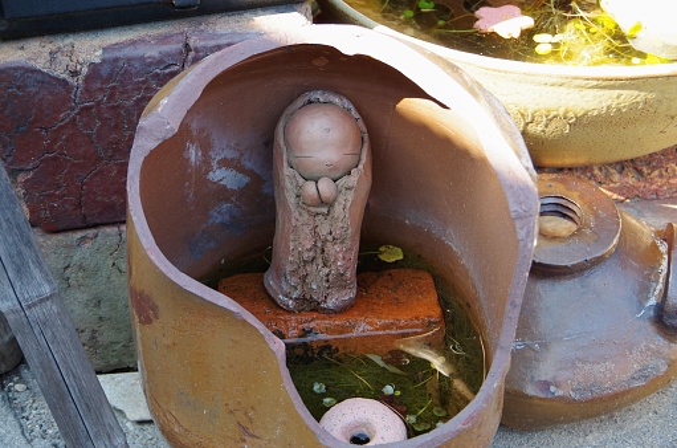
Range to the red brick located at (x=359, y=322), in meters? 1.199 m
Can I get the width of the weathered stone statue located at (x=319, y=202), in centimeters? 7.8 cm
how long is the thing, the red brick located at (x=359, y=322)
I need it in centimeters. 21.0 cm
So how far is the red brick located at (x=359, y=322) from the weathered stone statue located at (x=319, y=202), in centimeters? 13.5 cm
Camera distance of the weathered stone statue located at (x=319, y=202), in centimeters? 113.1 cm
